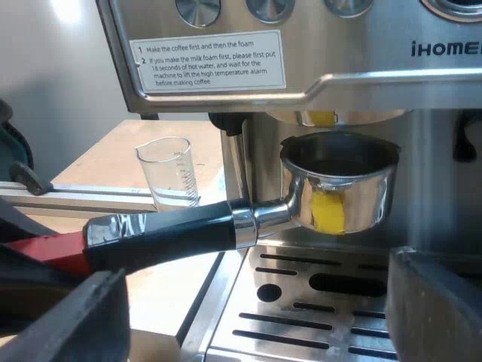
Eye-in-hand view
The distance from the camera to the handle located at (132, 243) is 21.8 centimeters.
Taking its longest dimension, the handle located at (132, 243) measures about 7.1 centimeters.
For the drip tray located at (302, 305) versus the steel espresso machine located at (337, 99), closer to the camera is the steel espresso machine.
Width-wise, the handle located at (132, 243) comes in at 2.5 centimeters.
